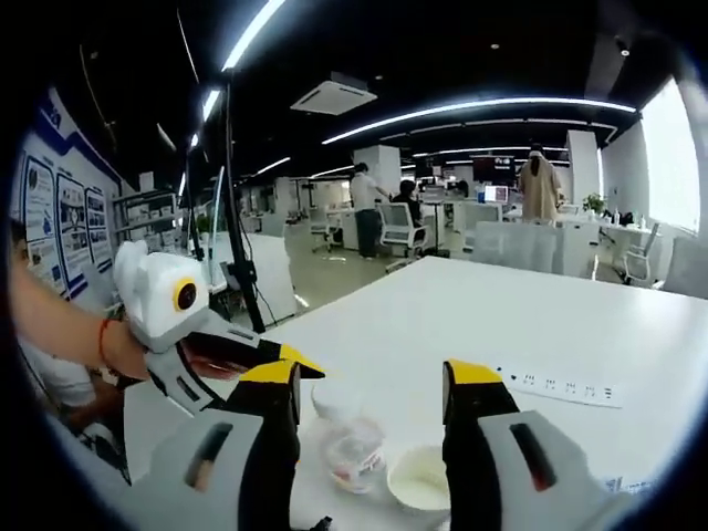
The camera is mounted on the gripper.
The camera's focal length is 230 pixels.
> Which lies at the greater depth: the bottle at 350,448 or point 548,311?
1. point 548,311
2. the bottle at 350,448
1
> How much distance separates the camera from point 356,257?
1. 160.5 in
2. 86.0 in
1
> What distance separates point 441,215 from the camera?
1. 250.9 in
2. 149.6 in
2
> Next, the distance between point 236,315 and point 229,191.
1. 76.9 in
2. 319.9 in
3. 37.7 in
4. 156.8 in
1
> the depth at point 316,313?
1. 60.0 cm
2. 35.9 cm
1
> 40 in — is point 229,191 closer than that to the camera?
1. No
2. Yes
2
